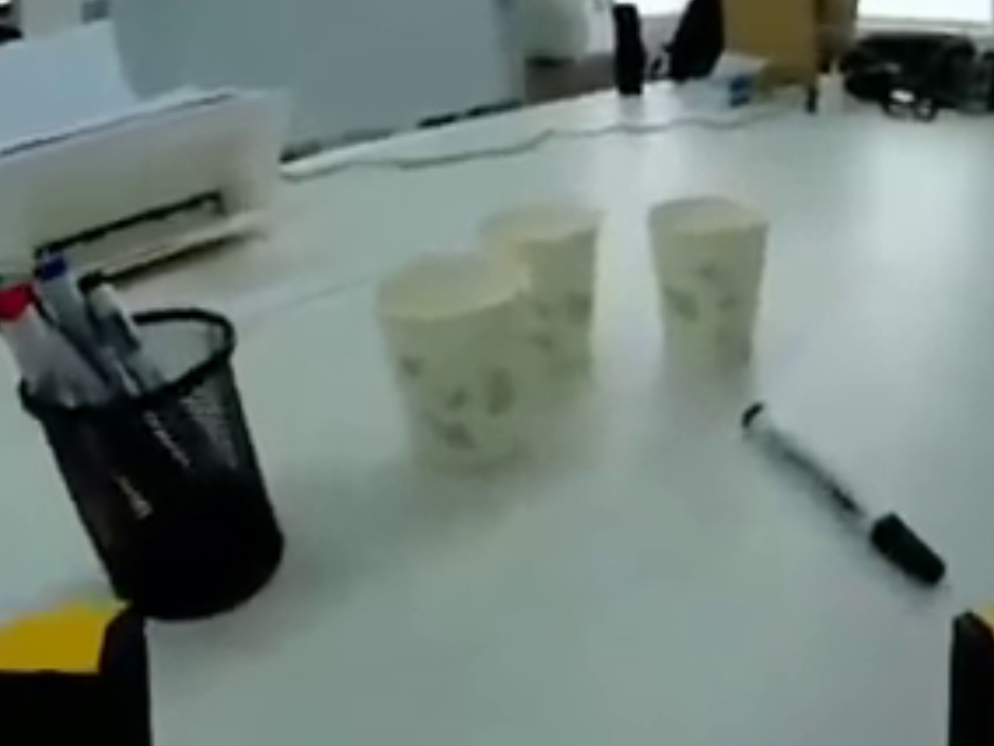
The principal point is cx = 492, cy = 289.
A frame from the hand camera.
**where is the paper cup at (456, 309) relative to the camera? answer as x, y, z in centimeters, using x right, y down, z forward.**
(-3.2, 1.3, 31.2)

